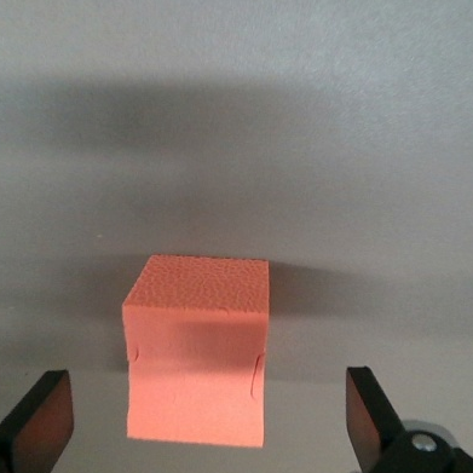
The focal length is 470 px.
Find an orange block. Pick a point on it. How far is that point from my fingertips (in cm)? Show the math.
Where the fingertips would meet: at (210, 382), depth ≈ 16.4 cm
Orange block: at (194, 310), depth ≈ 19.5 cm
Forward = object depth − fingertip depth = 19.5 − 16.4 = 3.1 cm
Right of the fingertips ≈ -0.9 cm
Down from the fingertips ≈ -1.9 cm
Distance = √(forward² + right² + down²) = √(3.1² + (-0.9)² + (-1.9)²) = 3.7 cm
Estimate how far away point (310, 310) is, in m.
0.25
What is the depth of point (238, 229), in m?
0.24
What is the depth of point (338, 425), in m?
0.27
